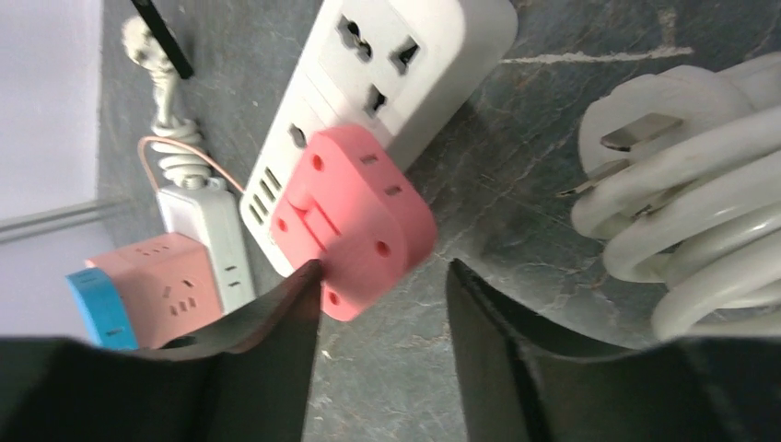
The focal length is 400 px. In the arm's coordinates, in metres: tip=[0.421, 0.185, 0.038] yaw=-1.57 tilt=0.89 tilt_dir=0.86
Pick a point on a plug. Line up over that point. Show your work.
Plug: at (355, 221)
Where the gripper would land: (384, 267)
Offset right in the image: about 0.004 m
Offset up in the image: about 0.024 m
Image right, in the arm's axes = (cos(yaw), sin(yaw)) = (cos(-1.57), sin(-1.57)) = (0.001, -1.000)
Image up, in the arm's axes = (-sin(yaw), cos(yaw)) = (1.000, 0.001)
Move = offset right * image right + offset up * image up = 0.004 * (0.001, -1.000) + 0.024 * (1.000, 0.001) = (0.024, -0.004) m
Target = tip + move = (0.421, 0.185) + (0.024, -0.004) = (0.445, 0.181) m
Distance to move = sqrt(0.024^2 + (-0.004)^2) = 0.024 m
Already lined up (within 0.02 m)? 0.024 >= 0.02, so no
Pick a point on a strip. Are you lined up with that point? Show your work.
Strip: at (387, 83)
Where the gripper would land: (384, 267)
Offset right in the image: about 0.005 m
Offset up in the image: about 0.066 m
Image right, in the arm's axes = (cos(yaw), sin(yaw)) = (cos(-1.57), sin(-1.57)) = (0.001, -1.000)
Image up, in the arm's axes = (-sin(yaw), cos(yaw)) = (1.000, 0.001)
Move = offset right * image right + offset up * image up = 0.005 * (0.001, -1.000) + 0.066 * (1.000, 0.001) = (0.066, -0.005) m
Target = tip + move = (0.421, 0.185) + (0.066, -0.005) = (0.487, 0.180) m
Distance to move = sqrt(0.066^2 + (-0.005)^2) = 0.066 m
Lined up (within 0.02 m)? 0.066 >= 0.02, so no
